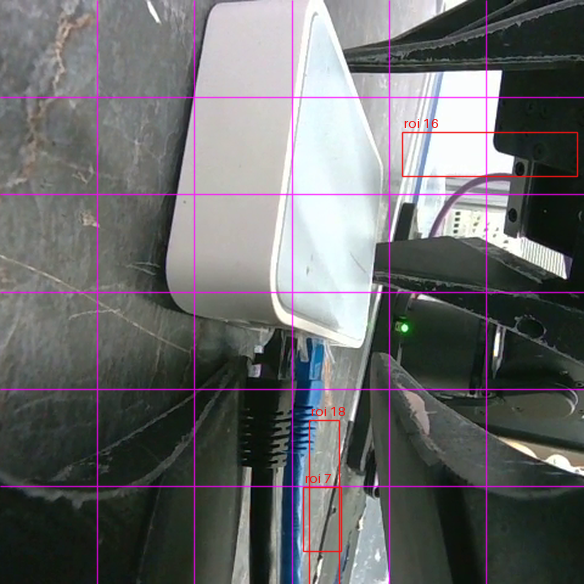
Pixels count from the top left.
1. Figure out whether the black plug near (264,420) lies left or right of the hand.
left
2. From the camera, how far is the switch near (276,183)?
0.102 metres
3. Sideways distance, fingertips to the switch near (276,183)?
left 0.005 metres
